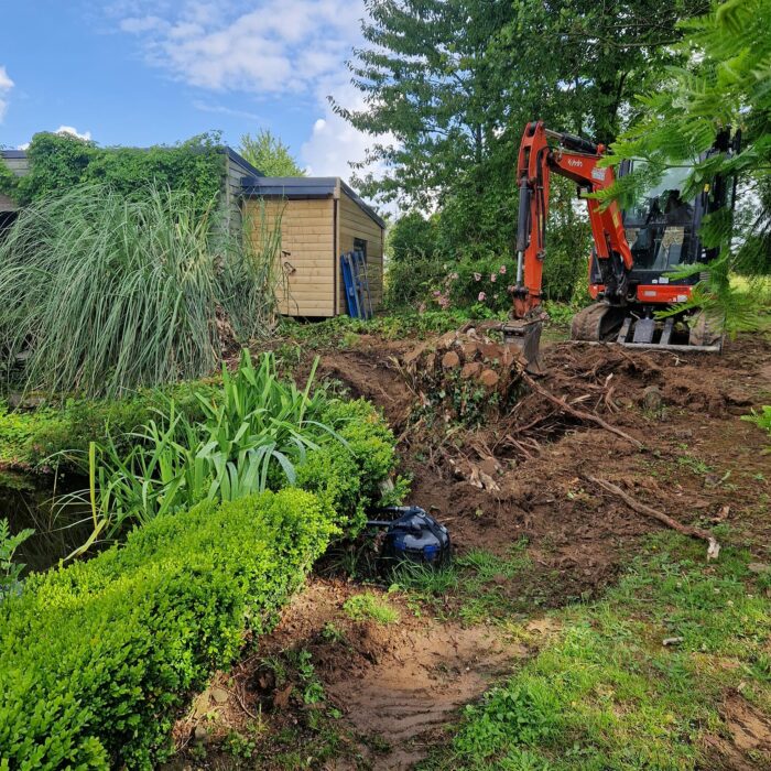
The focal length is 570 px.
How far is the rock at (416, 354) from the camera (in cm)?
546.1
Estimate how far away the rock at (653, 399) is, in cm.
528.9
